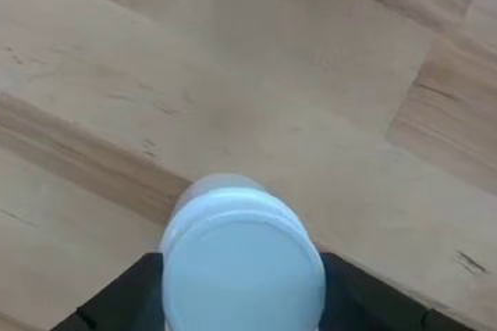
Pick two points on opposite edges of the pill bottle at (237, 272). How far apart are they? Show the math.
Real size ≈ 3.3 cm
Edges: (163, 272), (323, 272)
Size in pixels = 323 - 163 = 160 px
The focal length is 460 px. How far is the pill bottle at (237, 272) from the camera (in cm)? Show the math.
Depth = focal length · real size / size in pixels = 460 · 3.3 / 160 = 9.5 cm
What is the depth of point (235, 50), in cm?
15.7
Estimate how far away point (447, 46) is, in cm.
15.7
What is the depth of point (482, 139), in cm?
16.2
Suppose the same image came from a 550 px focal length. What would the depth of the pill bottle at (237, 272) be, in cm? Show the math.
Depth = focal length · real size / size in pixels = 550 · 3.3 / 160 = 11.3 cm
